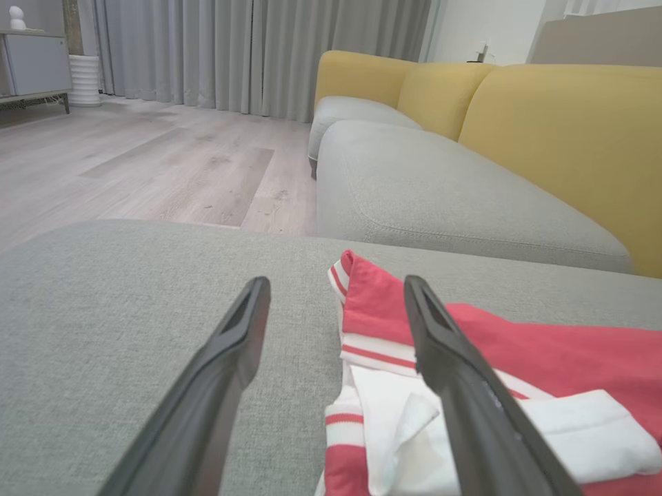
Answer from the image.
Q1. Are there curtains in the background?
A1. Yes, grey curtains hang in the background.

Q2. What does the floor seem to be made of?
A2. The floor seems to be made of light wood planks.

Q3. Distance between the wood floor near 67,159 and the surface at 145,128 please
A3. ~0.85 metres

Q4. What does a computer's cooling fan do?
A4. It moves air to carry heat away from the computer's parts.

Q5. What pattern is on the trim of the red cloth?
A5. Red and white stripes

